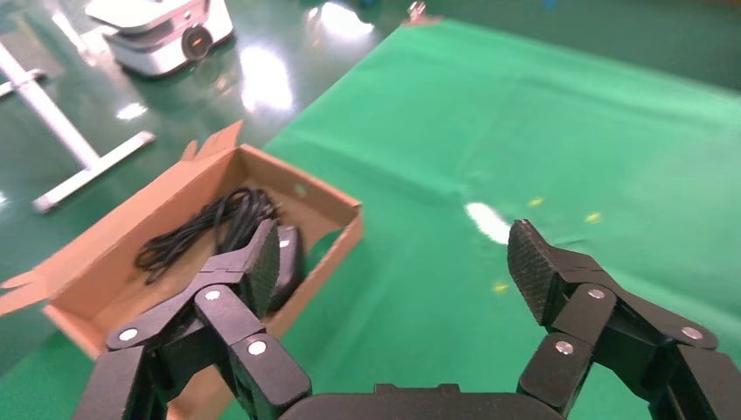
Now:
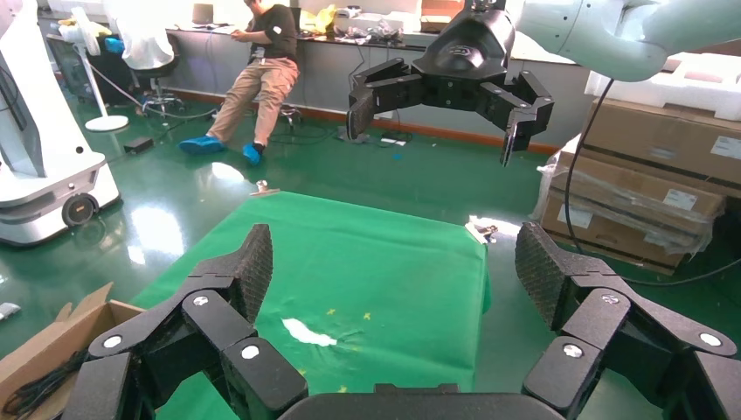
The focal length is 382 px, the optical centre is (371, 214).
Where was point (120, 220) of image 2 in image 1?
[233, 60]
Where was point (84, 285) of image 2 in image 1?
[206, 123]
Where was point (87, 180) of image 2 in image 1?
[202, 10]
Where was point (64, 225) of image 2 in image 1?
[184, 59]
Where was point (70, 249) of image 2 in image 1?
[191, 85]
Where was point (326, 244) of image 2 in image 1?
[517, 101]
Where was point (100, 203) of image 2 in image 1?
[215, 38]
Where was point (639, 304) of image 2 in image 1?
on the gripper
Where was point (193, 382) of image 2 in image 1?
[350, 271]
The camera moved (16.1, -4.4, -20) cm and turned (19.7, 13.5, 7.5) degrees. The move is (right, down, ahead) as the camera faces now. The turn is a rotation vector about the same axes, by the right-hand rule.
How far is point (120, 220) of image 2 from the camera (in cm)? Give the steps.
Match in image 1: (233, 60)
Lens distortion: small
With the camera's turn undone = (233, 60) rotated by (-19.7, -13.5, -7.5) degrees = (122, 215)
Parallax in y = 215 - 220 = -5 px, too small to triangulate
Estimated depth: about 219.4 cm
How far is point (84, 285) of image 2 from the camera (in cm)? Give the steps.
Match in image 1: (206, 123)
Lens distortion: small
With the camera's turn undone = (206, 123) rotated by (-19.7, -13.5, -7.5) degrees = (84, 285)
Parallax in x = 84 - 84 = 0 px, too small to triangulate
Estimated depth: about 176.3 cm
